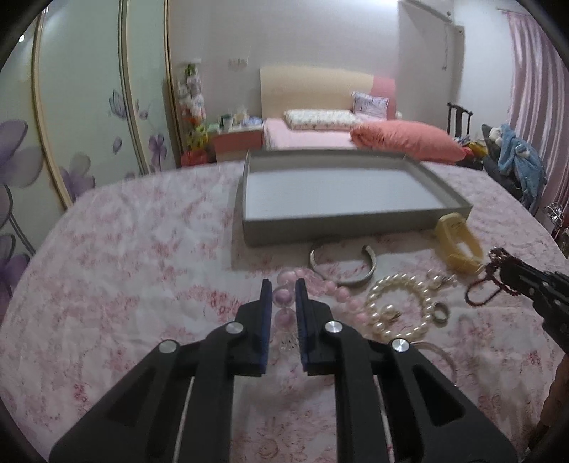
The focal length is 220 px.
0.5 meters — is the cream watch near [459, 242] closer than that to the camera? Yes
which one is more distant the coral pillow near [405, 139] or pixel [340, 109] Pixel [340, 109]
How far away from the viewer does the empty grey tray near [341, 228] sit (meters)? ~0.223 meters
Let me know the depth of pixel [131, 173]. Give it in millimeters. ~1125 millimeters
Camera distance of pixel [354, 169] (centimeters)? ~37.6 centimeters
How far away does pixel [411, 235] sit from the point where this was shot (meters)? ~0.237 meters
